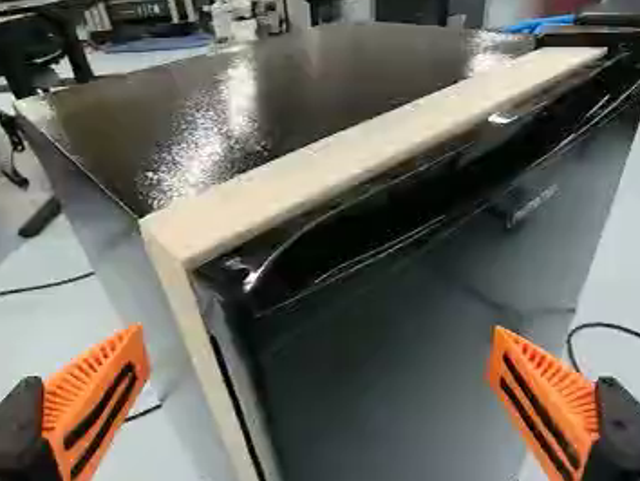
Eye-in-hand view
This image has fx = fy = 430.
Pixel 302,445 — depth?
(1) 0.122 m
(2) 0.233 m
(2)
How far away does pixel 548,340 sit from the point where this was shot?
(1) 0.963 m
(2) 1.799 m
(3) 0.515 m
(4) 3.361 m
(3)
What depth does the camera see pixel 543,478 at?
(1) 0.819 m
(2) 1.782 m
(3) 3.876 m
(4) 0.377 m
(1)
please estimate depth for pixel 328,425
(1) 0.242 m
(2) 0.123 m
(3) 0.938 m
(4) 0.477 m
(1)
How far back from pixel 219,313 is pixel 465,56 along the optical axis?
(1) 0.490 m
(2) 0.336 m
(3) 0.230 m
(3)
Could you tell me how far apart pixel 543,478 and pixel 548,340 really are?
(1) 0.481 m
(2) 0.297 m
(1)
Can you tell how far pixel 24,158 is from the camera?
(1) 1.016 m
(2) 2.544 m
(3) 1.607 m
(2)
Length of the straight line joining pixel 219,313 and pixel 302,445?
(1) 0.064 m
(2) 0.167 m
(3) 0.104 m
(3)
